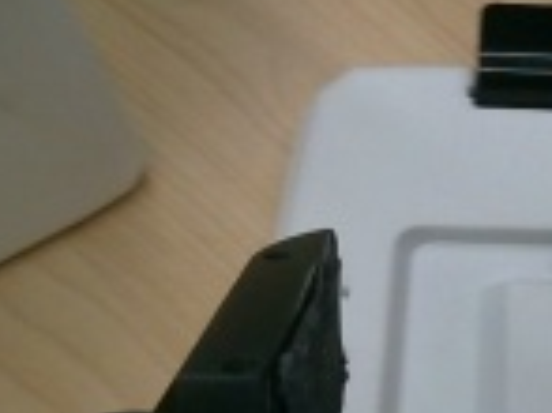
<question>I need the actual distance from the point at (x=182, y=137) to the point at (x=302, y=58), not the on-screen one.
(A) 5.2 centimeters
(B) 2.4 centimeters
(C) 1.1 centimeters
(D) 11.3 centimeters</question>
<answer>(A)</answer>
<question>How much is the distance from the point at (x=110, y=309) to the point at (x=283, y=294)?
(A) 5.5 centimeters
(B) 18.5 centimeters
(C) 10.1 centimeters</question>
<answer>(B)</answer>
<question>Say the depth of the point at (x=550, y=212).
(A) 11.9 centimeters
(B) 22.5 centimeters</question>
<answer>(B)</answer>
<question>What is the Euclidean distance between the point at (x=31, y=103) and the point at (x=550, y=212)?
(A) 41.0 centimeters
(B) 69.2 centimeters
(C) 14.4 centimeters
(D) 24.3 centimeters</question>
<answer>(C)</answer>
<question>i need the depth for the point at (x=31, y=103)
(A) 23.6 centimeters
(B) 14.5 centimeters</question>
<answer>(A)</answer>
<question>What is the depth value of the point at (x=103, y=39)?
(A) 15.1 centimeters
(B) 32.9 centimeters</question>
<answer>(B)</answer>
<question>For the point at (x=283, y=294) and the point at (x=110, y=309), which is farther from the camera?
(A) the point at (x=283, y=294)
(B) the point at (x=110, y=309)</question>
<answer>(B)</answer>
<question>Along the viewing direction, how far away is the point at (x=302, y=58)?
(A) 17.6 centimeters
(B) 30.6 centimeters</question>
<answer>(B)</answer>
